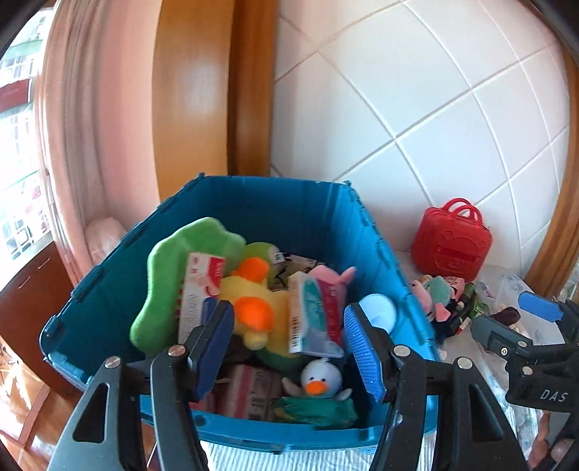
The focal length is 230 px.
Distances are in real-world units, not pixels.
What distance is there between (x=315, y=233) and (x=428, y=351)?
461 millimetres

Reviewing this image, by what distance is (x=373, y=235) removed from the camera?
34.1cm

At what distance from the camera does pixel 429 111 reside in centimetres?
59.0

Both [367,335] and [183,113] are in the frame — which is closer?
[367,335]

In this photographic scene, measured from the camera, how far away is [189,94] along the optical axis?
516 millimetres

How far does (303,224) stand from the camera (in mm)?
595

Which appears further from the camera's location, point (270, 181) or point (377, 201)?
point (377, 201)

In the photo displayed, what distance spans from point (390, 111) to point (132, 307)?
828 millimetres

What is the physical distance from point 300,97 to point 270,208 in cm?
38.6

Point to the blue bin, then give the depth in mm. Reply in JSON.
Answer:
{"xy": [325, 233], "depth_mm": 607}

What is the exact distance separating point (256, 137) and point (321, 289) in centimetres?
50.8

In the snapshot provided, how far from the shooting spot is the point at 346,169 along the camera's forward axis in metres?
0.739

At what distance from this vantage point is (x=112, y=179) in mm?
795

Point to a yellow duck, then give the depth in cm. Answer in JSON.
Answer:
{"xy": [250, 297], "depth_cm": 23.4}

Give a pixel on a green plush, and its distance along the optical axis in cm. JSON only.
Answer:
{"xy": [164, 277], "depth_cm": 19.9}

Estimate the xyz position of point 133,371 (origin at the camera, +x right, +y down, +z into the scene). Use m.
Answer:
(-0.059, 0.051, 0.060)

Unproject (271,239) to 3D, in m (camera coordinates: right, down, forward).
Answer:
(-0.046, 0.010, 0.609)

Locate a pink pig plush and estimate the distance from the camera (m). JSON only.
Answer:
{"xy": [433, 293], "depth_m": 0.511}

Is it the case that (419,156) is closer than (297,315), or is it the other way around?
(297,315)

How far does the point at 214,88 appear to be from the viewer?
50.8 cm

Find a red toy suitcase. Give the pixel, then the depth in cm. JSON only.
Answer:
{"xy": [452, 240], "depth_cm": 62.0}

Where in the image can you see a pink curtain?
[82,143]

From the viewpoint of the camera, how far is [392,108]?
2.015 feet
